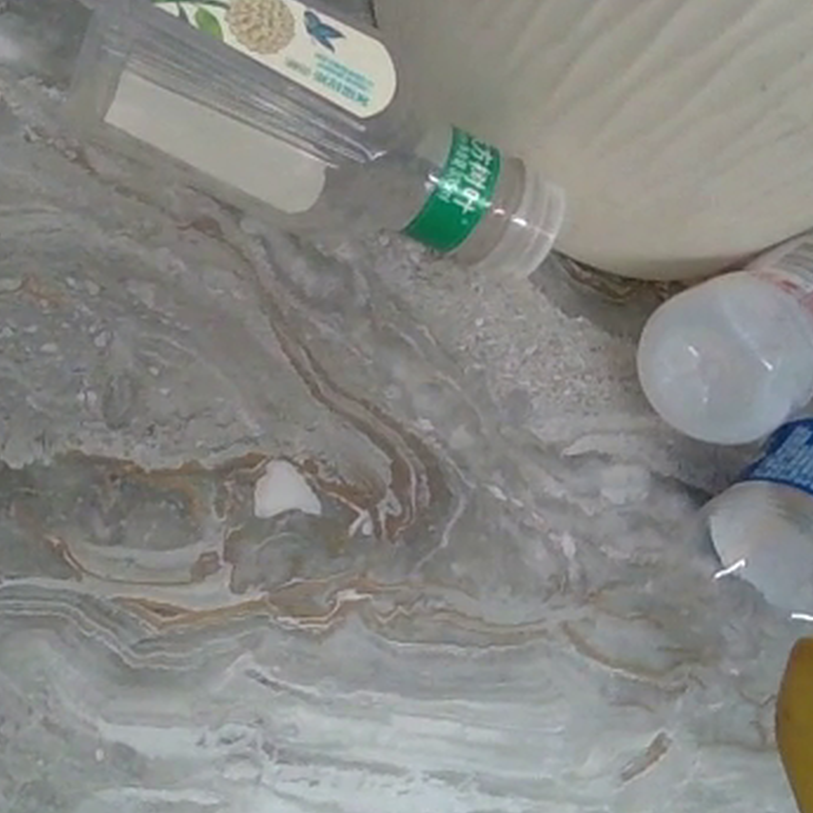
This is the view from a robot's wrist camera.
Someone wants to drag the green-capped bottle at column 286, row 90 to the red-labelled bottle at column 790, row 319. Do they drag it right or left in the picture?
right
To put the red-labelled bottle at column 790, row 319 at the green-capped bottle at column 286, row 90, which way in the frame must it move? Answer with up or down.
up
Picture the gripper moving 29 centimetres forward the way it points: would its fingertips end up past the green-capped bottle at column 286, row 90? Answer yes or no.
yes
